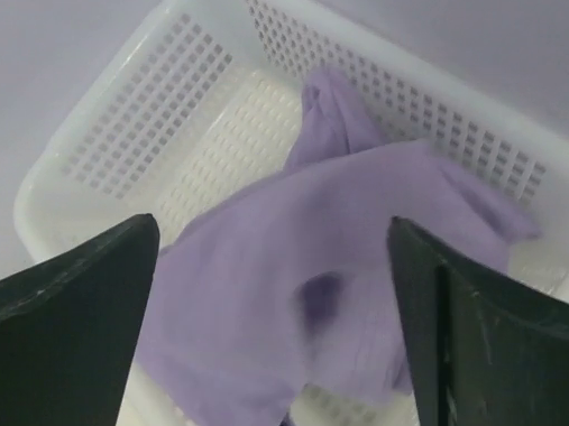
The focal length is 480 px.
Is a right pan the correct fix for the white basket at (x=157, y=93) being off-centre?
no
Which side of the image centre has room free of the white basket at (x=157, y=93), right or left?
right
